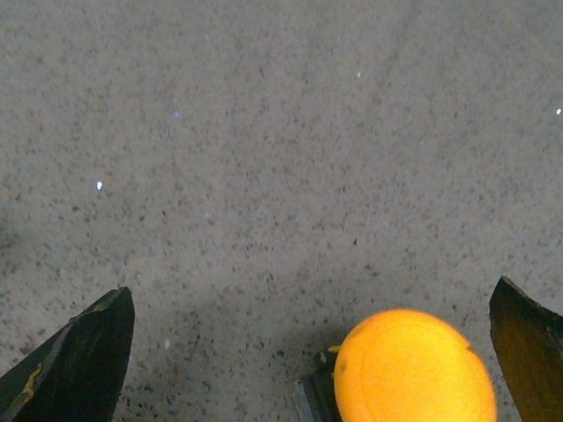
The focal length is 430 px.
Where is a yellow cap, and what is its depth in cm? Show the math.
Pixel: (416, 384)
Edge pixels: (333, 384), (492, 384)
Apparent size = 492 - 333 = 159 px
Physical size ≈ 4.1 cm
Depth = focal length * physical size / apparent size = 430 * 4.1 / 159 = 11.1 cm
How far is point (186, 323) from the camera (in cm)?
17.6
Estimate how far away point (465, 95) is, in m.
0.287
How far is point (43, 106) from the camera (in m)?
0.237
